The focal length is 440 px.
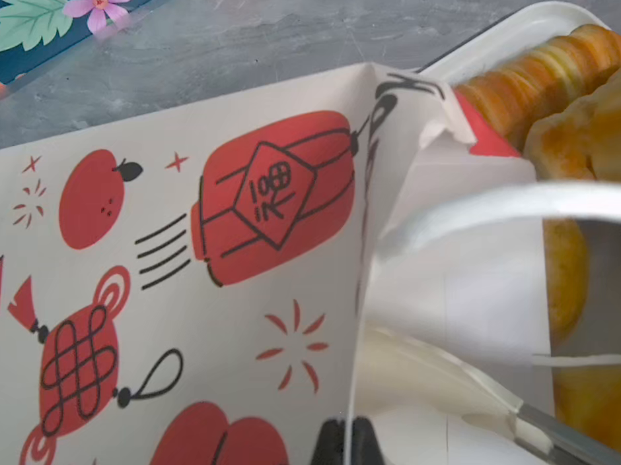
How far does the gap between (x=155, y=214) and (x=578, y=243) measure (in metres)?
0.205

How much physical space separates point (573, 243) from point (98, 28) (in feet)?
1.463

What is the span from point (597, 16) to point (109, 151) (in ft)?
1.131

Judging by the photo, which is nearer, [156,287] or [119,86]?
[156,287]

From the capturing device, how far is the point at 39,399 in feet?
0.566

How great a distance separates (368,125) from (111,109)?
31.1 cm

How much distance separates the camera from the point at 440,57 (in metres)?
0.324

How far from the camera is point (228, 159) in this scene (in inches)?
6.55

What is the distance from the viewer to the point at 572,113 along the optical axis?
23.9 cm

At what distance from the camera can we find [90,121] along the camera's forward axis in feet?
1.234

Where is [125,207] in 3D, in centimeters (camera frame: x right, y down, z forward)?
(-7.4, -1.0, 18.7)

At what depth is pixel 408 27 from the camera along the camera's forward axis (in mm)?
340

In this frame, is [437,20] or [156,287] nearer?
[156,287]

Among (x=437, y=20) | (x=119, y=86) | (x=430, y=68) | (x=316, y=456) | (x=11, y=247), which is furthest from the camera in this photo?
(x=119, y=86)

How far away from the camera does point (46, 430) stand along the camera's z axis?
6.45 inches

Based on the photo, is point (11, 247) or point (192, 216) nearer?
point (192, 216)

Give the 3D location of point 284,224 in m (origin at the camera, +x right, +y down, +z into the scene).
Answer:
(-0.008, -0.003, 0.140)

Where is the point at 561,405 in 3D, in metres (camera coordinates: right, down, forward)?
(0.116, 0.074, 0.200)

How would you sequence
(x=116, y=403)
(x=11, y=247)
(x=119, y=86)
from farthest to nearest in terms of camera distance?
(x=119, y=86) → (x=11, y=247) → (x=116, y=403)

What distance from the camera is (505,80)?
26.7 cm

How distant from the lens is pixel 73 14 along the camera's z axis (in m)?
0.416

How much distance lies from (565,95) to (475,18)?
0.108m

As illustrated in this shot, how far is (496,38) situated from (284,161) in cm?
24.0
